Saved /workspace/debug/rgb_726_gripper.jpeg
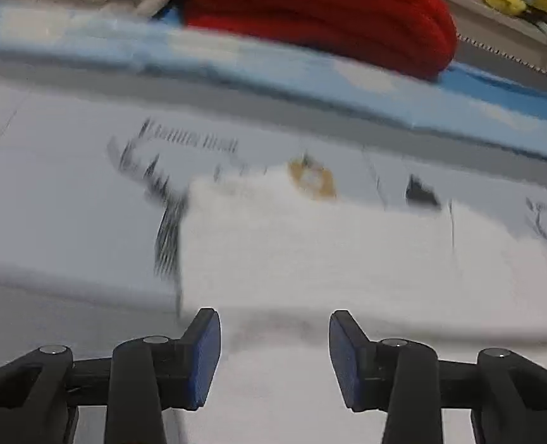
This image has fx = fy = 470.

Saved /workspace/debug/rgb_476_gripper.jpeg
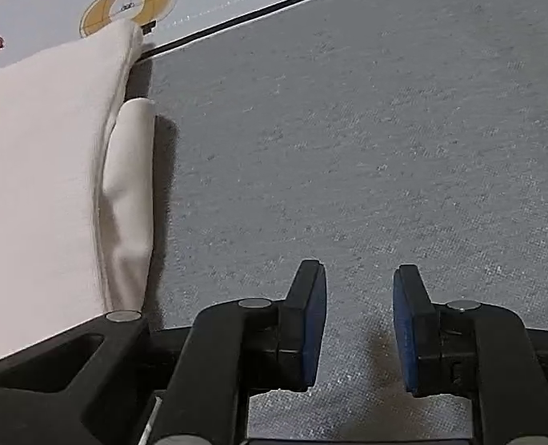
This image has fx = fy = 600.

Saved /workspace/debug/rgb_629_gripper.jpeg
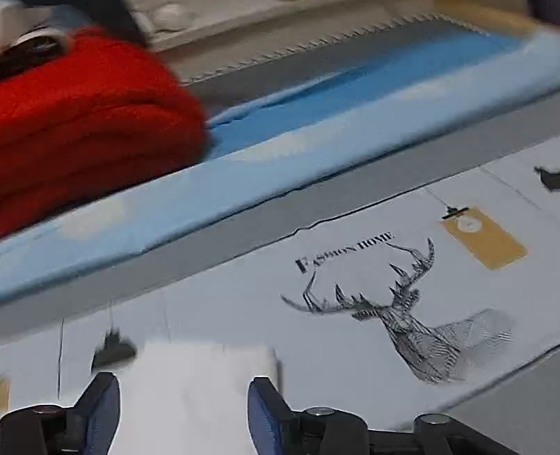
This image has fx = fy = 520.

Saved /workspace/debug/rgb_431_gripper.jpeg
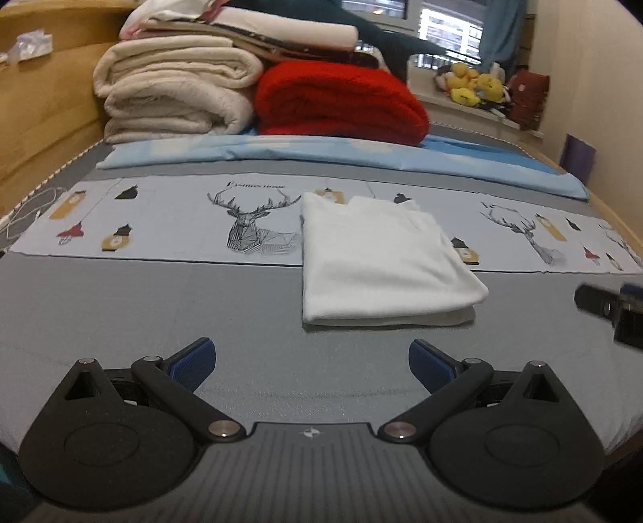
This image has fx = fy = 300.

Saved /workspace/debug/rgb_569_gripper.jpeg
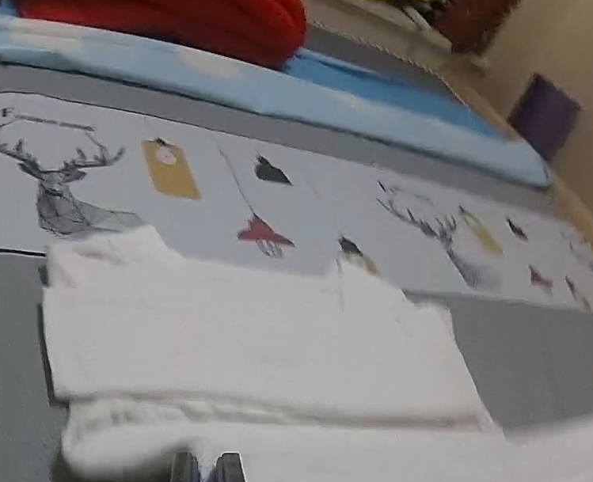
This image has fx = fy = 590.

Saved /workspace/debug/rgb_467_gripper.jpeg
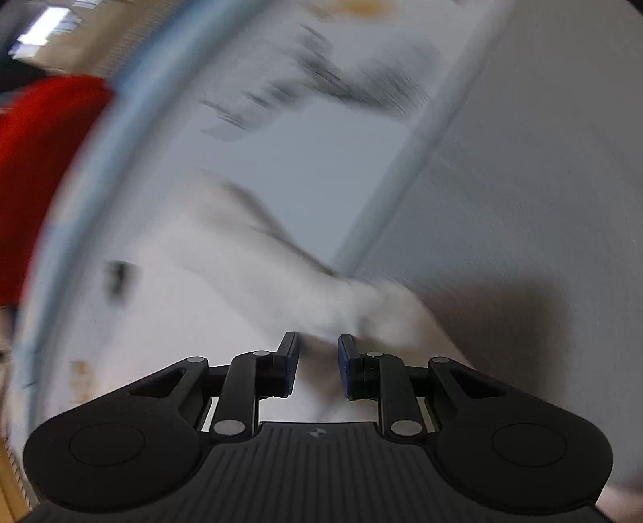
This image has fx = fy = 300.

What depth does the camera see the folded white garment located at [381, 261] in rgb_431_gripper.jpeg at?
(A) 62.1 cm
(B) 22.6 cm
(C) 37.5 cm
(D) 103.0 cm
C

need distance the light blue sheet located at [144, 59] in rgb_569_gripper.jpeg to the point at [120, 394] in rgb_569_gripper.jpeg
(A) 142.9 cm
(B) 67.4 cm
B

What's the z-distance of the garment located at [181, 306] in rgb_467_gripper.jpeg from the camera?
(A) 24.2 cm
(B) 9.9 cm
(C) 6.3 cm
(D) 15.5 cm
A

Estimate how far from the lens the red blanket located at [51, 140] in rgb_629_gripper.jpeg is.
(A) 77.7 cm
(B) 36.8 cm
A

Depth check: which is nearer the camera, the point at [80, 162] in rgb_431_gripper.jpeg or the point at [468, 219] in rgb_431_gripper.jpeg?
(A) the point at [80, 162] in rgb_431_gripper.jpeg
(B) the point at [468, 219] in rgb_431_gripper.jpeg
B

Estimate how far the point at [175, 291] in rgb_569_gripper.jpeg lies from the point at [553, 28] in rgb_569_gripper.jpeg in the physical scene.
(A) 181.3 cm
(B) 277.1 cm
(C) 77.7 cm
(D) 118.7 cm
A

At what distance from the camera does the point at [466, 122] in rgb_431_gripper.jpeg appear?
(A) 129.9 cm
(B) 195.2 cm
A

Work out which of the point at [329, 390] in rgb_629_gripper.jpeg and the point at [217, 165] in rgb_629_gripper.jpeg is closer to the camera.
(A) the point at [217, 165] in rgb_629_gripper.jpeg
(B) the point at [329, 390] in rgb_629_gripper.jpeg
B

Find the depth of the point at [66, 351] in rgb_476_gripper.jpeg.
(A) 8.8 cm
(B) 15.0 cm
A

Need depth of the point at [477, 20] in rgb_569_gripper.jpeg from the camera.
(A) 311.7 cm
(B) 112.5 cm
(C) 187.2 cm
C

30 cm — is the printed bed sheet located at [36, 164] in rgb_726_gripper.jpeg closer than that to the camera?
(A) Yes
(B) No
B

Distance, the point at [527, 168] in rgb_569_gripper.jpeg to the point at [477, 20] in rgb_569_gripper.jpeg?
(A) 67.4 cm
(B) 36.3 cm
A

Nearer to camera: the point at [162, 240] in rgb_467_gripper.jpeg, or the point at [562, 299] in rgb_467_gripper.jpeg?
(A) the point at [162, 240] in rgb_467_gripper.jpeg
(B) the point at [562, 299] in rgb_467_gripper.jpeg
B

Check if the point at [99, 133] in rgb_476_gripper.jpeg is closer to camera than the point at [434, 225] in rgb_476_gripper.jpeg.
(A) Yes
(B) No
B

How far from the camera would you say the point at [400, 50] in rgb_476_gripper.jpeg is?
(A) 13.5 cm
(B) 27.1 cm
B

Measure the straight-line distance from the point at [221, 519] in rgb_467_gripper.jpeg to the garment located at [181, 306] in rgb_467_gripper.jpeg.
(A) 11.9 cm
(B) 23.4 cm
B

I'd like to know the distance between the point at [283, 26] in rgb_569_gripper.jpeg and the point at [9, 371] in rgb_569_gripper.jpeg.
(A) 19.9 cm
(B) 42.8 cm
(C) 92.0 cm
C

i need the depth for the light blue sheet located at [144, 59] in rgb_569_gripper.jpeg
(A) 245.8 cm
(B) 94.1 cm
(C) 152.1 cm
B

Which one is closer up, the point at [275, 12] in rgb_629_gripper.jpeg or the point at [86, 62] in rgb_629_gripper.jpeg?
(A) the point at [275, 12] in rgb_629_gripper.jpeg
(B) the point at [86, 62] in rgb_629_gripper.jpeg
B

